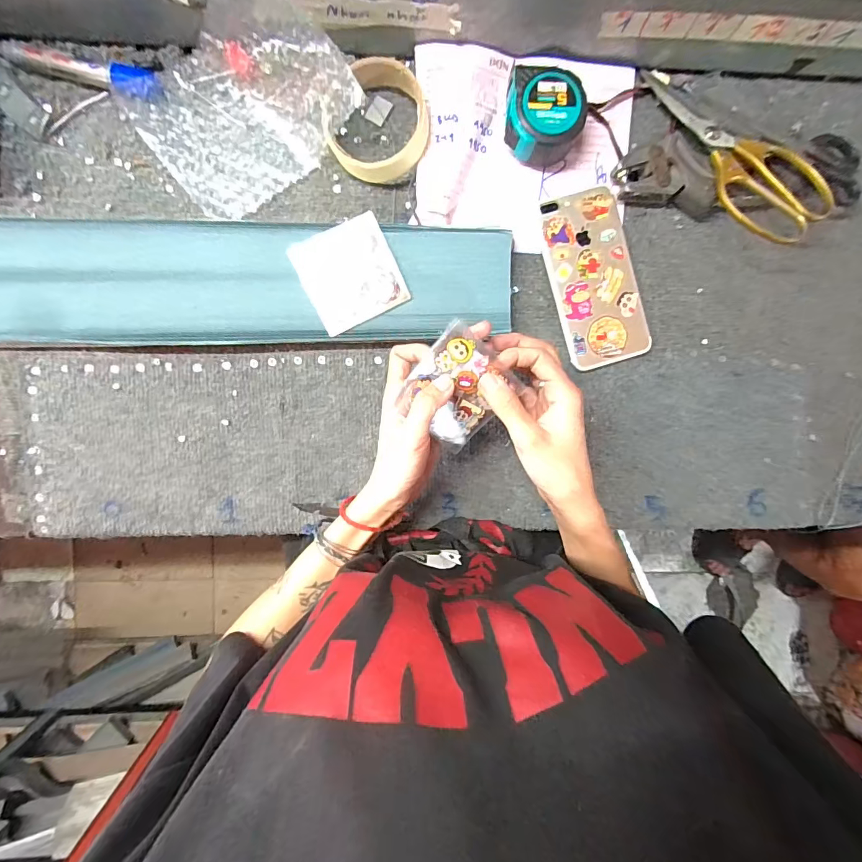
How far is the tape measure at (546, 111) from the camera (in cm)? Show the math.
Edge pixels: (542, 66), (542, 170)
Actual size across the line of sight: about 8.8 cm
Size in pixels = 170 - 66 = 104 px
Focal length: about 430 px
Distance from the camera = focal length * actual size / size in pixels = 430 * 8.8 / 104 = 36.4 cm
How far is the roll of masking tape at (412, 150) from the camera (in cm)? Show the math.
Edge pixels: (378, 57), (378, 185)
Actual size across the line of sight: about 10.7 cm
Size in pixels = 185 - 57 = 128 px
Distance from the camera = focal length * actual size / size in pixels = 430 * 10.7 / 128 = 35.9 cm
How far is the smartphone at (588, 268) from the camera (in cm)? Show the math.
Edge pixels: (571, 194), (616, 363)
Actual size across the line of sight: about 15.9 cm
Size in pixels = sqrt((616 - 571)^2 + (363 - 194)^2) = 175 px
Distance from the camera = focal length * actual size / size in pixels = 430 * 15.9 / 175 = 39.1 cm
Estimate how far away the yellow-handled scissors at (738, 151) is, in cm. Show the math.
Edge pixels: (643, 84), (834, 195)
Actual size across the line of sight: about 19.2 cm
Size in pixels = sqrt((834 - 643)^2 + (195 - 84)^2) = 221 px
Distance from the camera = focal length * actual size / size in pixels = 430 * 19.2 / 221 = 37.4 cm
